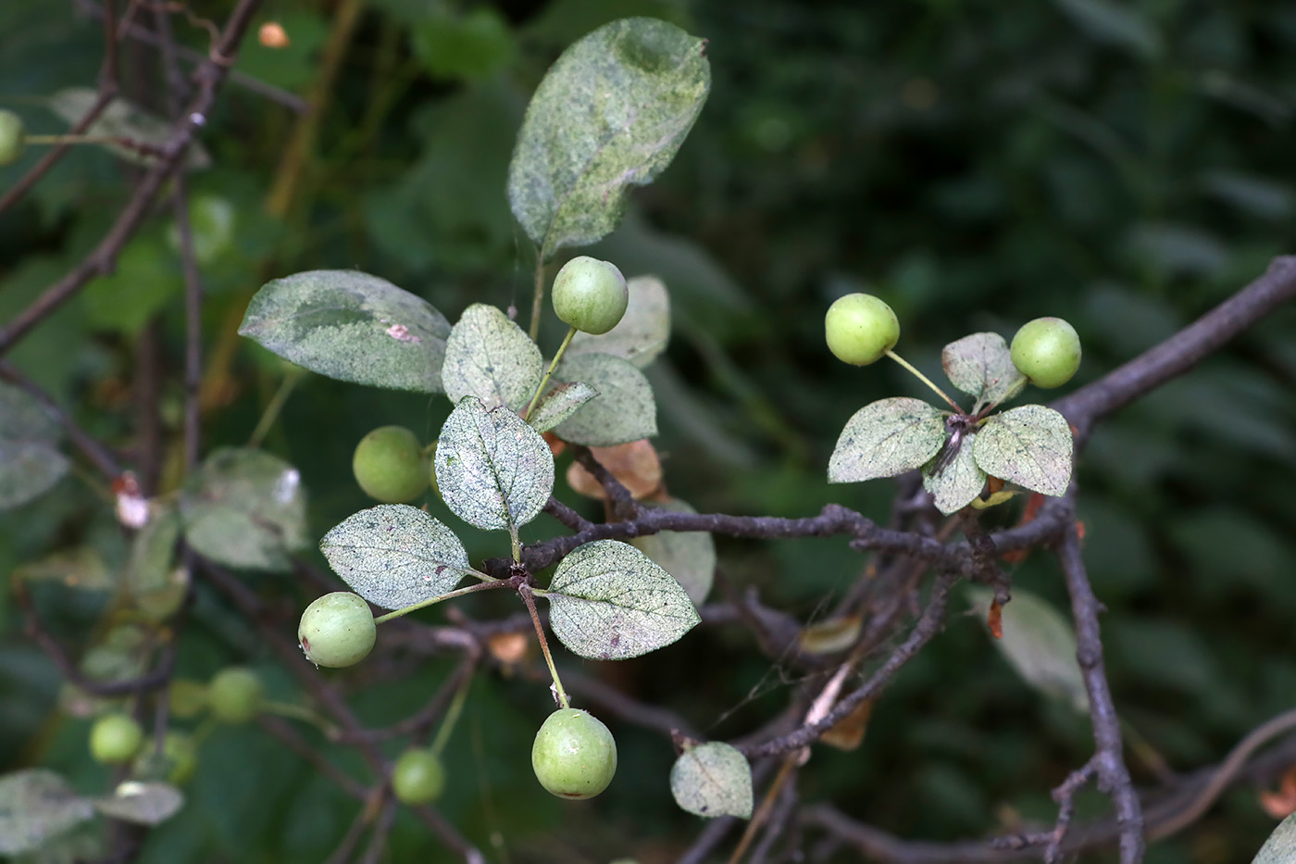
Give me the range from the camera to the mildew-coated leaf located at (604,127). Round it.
36 centimetres
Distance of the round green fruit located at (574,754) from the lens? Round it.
29 centimetres
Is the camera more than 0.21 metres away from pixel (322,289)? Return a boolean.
True
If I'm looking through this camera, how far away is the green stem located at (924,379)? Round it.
33 centimetres
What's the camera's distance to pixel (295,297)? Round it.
33 centimetres
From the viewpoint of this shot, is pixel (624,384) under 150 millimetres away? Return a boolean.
False
